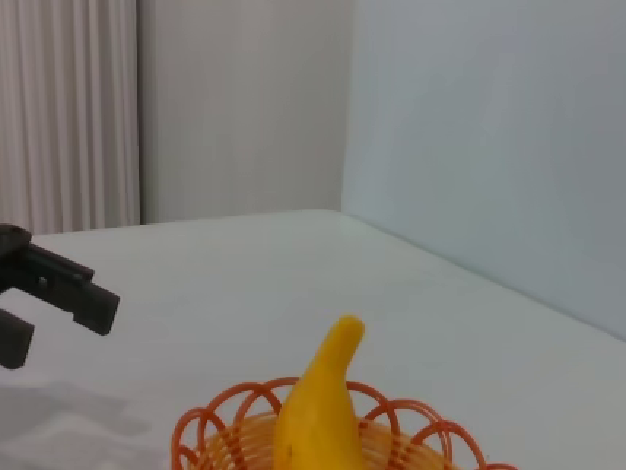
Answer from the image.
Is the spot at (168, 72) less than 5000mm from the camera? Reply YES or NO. YES
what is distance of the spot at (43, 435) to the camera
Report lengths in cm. 43.4cm
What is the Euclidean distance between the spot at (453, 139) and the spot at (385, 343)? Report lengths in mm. 232mm
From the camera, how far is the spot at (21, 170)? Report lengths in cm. 189.1cm
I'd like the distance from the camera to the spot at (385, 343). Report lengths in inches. 22.2in
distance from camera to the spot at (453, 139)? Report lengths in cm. 72.8cm
